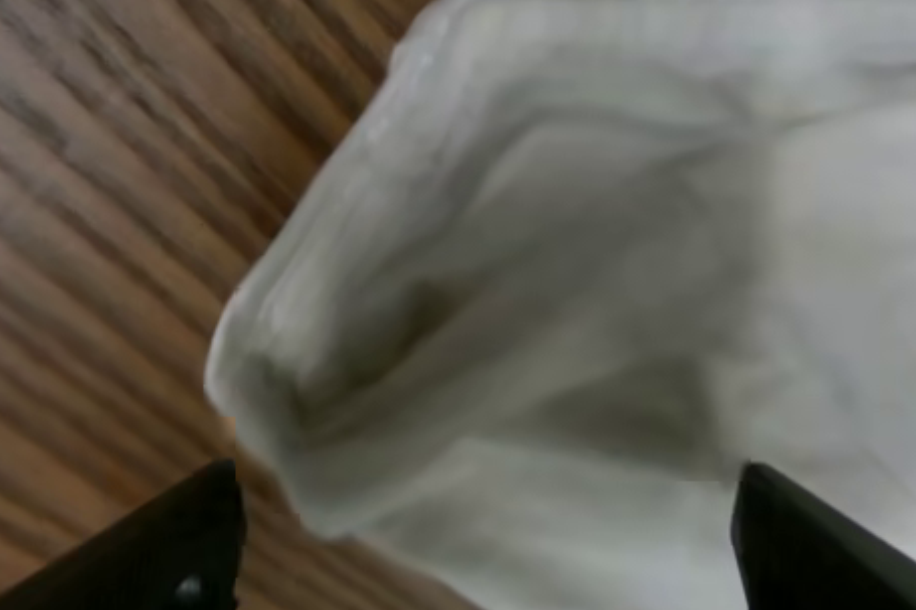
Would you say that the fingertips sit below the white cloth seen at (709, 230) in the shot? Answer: Yes.
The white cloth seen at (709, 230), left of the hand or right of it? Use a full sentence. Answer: The lateral correction needed for the white cloth seen at (709, 230) is to the right.
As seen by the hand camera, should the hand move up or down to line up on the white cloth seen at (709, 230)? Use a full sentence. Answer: To face the white cloth seen at (709, 230) head-on, the arm should shift in its camera frame up.
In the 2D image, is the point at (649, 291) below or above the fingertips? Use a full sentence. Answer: In the 2D image, the point at (649, 291) is above the fingertips.
